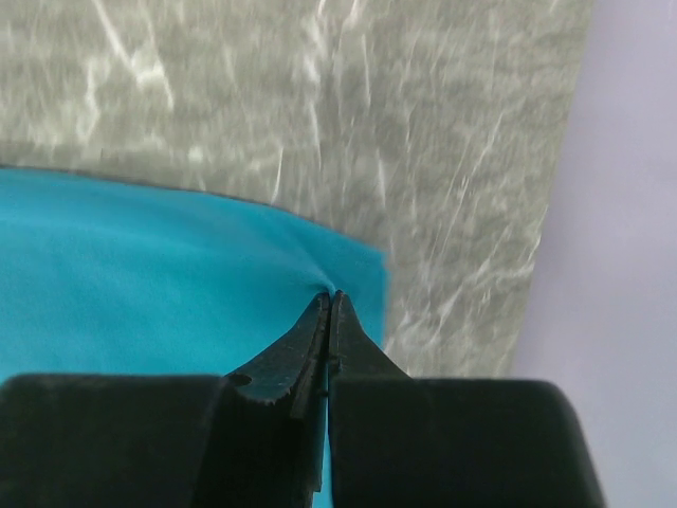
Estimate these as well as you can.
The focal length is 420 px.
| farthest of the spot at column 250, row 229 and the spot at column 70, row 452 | the spot at column 250, row 229 |
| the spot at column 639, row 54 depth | 8.6in |
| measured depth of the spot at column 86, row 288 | 6.2in |
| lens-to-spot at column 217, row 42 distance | 5.6in |
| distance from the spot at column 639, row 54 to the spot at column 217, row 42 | 8.5in |
